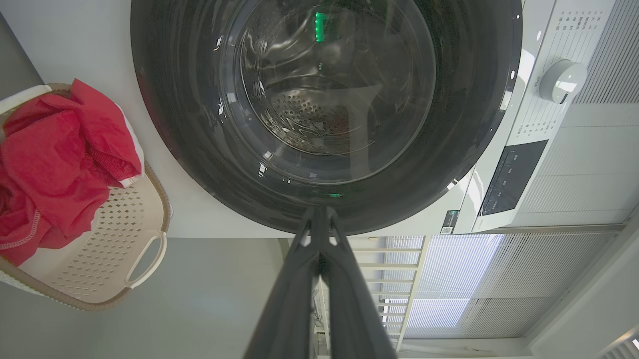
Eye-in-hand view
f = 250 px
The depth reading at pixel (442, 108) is 32.2cm.
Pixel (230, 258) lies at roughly 98.1cm from the camera.
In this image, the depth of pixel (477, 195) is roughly 43.7cm.
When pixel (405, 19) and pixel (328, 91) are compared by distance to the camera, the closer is pixel (405, 19).
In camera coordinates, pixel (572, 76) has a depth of 30.2cm.
